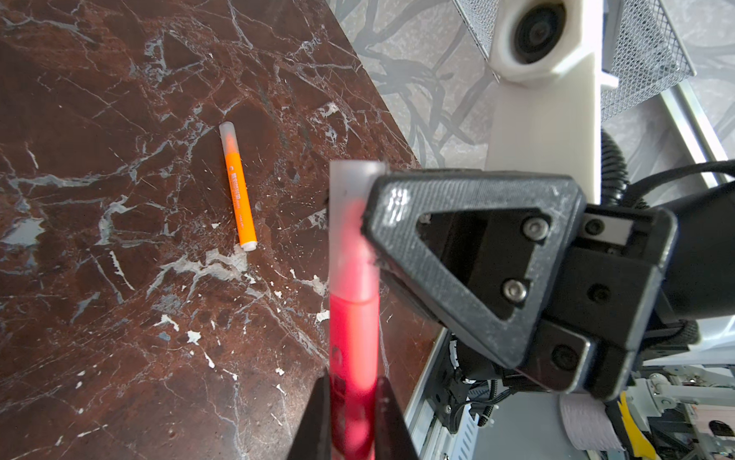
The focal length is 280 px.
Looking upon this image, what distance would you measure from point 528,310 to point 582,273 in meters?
0.02

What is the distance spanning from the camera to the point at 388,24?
24.00 inches

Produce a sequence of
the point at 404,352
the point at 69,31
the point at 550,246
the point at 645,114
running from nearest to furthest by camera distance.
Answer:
the point at 550,246
the point at 69,31
the point at 404,352
the point at 645,114

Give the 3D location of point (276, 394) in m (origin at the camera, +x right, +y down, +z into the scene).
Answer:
(-0.083, 0.138, 0.249)

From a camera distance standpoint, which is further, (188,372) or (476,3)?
(476,3)

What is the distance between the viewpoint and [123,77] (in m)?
0.25

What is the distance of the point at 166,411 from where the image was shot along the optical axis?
19.3 cm

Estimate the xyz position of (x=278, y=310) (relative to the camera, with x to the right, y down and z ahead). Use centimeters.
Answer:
(-9.0, 7.5, 27.8)

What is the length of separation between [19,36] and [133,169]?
120mm

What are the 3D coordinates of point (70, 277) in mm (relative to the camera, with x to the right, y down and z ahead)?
(-204, 31, 182)

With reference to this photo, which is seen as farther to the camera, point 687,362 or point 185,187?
point 185,187

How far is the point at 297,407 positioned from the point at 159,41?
376 mm

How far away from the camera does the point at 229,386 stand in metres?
0.23

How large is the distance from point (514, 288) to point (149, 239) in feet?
0.85

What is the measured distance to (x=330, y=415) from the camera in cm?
7.4

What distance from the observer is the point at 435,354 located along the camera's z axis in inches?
16.61

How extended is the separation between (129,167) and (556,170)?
30.3cm

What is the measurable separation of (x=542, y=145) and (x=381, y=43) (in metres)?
0.62

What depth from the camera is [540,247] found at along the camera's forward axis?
0.325ft

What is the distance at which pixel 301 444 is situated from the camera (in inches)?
2.44

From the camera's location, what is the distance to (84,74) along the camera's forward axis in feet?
0.75

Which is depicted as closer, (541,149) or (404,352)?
(541,149)

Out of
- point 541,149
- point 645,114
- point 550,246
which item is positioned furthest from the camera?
point 645,114
